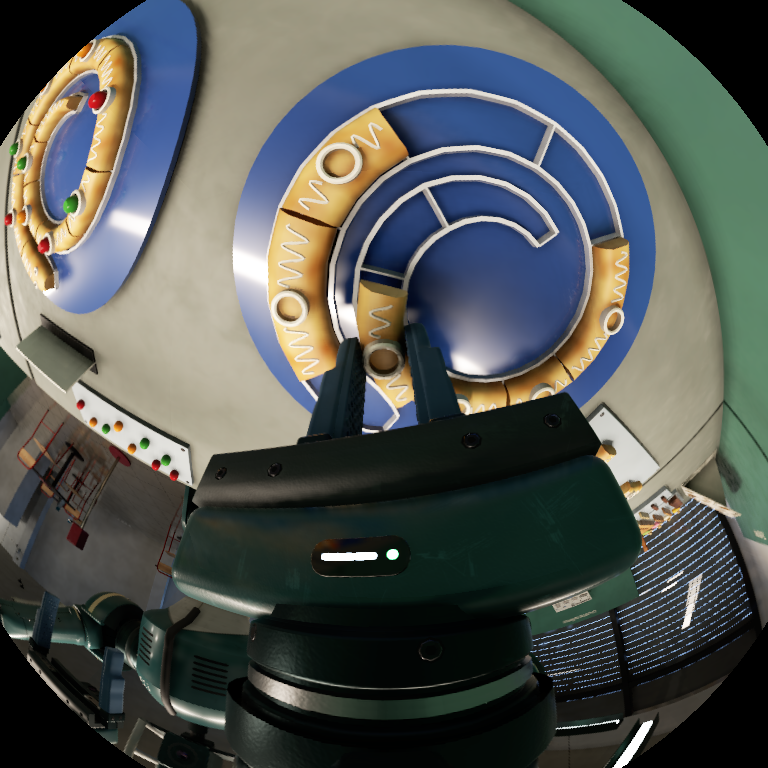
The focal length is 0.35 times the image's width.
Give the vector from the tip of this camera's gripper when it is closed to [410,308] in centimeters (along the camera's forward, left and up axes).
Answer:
(1.8, -1.6, 2.7)

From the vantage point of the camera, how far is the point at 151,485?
7.075ft

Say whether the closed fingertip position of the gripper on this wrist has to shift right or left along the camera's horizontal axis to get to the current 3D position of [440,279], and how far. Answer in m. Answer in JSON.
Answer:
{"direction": "right", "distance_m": 0.034}

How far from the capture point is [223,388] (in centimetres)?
22.0

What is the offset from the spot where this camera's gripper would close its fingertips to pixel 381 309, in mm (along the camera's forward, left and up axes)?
(-27, 2, 14)

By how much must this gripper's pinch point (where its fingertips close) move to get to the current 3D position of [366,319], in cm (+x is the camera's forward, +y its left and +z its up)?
(-2.2, 0.9, 1.0)

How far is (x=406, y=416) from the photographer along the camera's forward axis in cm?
22.6

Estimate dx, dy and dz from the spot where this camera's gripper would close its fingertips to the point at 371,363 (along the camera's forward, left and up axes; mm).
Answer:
(-7, 7, -10)

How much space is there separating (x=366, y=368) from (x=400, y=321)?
2.9 centimetres

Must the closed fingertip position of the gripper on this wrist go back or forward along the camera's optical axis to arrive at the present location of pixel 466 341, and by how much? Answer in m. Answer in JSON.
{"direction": "forward", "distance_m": 0.032}

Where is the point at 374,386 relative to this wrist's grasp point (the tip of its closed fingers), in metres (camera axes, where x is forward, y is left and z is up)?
(0.049, 0.008, -0.023)

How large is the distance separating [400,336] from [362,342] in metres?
0.02

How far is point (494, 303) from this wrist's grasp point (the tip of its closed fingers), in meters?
0.08

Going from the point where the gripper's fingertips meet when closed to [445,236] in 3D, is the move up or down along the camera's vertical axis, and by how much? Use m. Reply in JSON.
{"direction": "up", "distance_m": 0.065}

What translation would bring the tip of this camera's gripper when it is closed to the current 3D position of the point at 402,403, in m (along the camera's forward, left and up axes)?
(0.010, -0.010, -0.033)

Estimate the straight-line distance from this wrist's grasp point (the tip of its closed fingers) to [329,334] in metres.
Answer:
0.04

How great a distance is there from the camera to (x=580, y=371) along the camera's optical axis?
0.17 metres

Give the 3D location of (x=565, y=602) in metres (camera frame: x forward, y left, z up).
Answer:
(1.610, -1.768, -2.128)

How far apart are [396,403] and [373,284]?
2.79 inches

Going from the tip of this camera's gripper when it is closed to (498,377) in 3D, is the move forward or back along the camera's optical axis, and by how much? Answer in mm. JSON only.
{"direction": "forward", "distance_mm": 45}
